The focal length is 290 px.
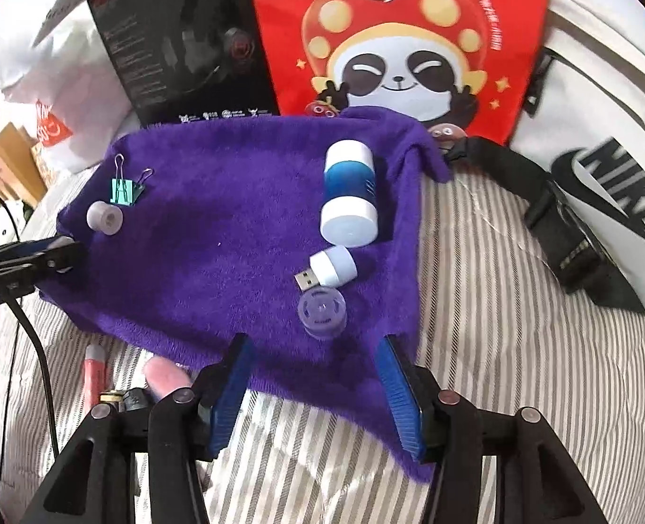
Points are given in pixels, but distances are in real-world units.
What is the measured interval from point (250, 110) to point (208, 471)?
325mm

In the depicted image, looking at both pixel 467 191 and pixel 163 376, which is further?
pixel 467 191

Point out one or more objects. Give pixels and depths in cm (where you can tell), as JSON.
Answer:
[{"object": "white roll", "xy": [105, 219], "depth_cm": 21.5}, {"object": "clear plastic cap", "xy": [322, 311]}, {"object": "purple towel", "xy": [225, 247], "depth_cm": 20.5}, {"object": "white Nike bag", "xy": [612, 191]}, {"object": "small white USB light", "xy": [331, 267], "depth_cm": 16.4}, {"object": "blue-and-white tube", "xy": [350, 201], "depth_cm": 17.0}]

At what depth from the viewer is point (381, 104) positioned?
220mm

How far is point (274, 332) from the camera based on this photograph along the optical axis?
0.554 feet

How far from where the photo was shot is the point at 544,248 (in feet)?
0.58

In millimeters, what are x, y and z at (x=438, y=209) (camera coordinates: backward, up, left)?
(-212, 41, -90)

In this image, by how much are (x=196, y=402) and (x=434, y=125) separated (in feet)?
0.86

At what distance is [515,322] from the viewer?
0.16 metres

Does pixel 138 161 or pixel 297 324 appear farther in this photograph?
pixel 138 161

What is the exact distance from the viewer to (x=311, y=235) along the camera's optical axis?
0.20m

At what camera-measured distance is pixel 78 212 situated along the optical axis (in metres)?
0.22

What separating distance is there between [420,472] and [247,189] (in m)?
0.24

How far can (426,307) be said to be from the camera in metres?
0.17

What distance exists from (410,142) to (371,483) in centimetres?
22.3

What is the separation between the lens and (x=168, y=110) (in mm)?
285

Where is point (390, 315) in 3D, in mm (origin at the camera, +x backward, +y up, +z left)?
(-140, -26, -34)

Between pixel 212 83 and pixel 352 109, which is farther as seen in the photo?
pixel 212 83
